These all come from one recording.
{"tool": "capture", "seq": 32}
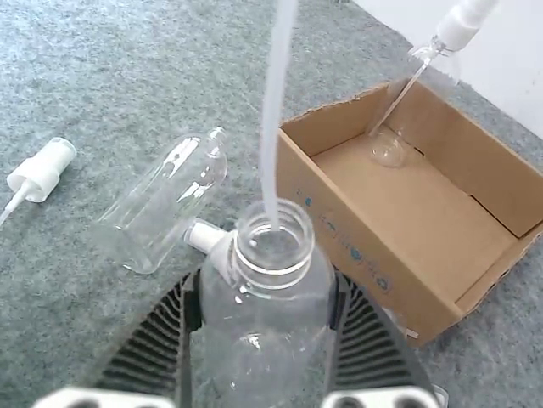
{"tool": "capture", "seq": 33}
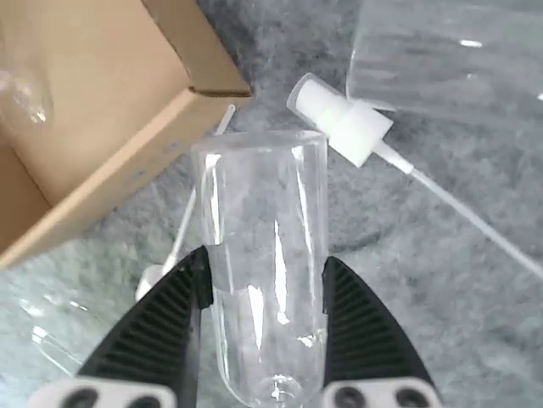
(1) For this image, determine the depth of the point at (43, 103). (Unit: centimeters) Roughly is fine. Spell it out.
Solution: Twenty-three centimetres
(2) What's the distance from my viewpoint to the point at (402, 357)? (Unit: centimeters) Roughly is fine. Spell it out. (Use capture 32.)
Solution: Nine centimetres
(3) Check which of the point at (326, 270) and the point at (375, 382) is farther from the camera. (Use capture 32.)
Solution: The point at (326, 270)
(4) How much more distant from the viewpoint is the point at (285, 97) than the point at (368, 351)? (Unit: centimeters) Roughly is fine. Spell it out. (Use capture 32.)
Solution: Twenty-six centimetres
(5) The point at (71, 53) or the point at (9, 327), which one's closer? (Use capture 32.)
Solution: The point at (9, 327)
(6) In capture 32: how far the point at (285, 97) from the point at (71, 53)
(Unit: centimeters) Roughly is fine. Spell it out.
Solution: Nineteen centimetres
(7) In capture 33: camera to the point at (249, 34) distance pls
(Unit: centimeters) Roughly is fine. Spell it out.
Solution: Eighteen centimetres
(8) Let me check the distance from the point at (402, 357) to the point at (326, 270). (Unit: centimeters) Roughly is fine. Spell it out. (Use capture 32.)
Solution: Four centimetres
